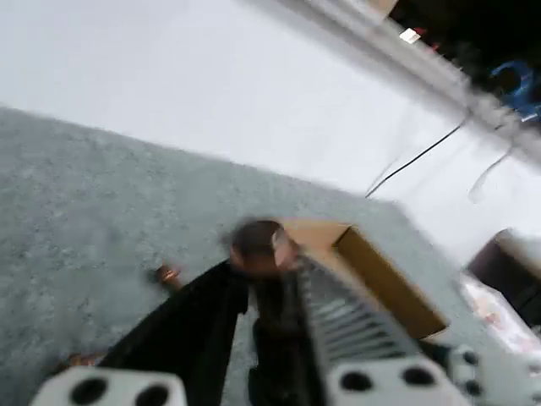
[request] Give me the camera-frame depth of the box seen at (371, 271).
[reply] 0.431 m
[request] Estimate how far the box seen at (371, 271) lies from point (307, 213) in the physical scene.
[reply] 0.114 m
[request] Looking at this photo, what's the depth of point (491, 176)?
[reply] 0.912 m
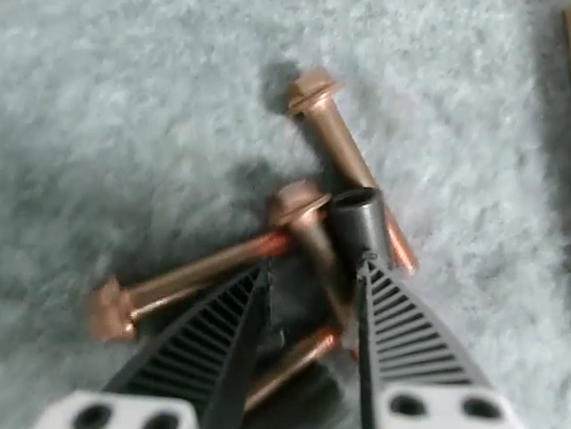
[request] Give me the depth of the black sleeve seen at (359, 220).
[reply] 0.117 m
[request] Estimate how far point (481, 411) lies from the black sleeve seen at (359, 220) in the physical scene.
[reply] 0.057 m
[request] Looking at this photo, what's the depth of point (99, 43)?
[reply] 0.127 m
